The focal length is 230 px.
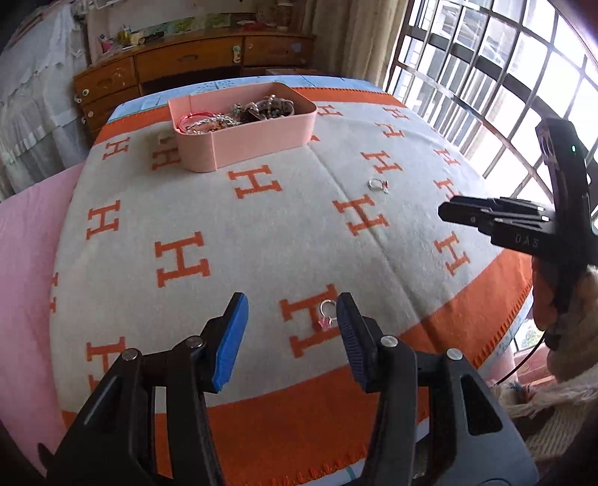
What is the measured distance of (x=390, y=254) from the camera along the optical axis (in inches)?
7.81

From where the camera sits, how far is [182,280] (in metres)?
0.163

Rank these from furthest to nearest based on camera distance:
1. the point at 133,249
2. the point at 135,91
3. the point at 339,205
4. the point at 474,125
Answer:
the point at 135,91
the point at 474,125
the point at 339,205
the point at 133,249

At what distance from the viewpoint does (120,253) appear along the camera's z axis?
0.544 ft

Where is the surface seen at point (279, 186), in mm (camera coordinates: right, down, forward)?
(-14, -49, 229)

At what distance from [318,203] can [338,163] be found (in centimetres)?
7.5

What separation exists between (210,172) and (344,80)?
47.7 centimetres

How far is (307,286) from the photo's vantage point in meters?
0.173

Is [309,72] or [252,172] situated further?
[309,72]

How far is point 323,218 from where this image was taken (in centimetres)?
21.2

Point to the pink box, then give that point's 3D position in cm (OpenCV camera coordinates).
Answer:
(258,140), at (-3.8, -10.3, 23.5)

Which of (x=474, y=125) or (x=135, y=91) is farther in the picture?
(x=135, y=91)

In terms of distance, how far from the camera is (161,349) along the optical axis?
0.427ft

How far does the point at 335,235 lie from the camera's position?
203 mm

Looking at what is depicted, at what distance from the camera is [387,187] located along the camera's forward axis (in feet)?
0.825

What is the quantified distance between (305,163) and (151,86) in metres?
1.022

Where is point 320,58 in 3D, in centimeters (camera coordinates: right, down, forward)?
(13.0, -84.2, 85.4)

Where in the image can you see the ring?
[326, 309]

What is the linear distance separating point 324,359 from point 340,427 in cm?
5.4
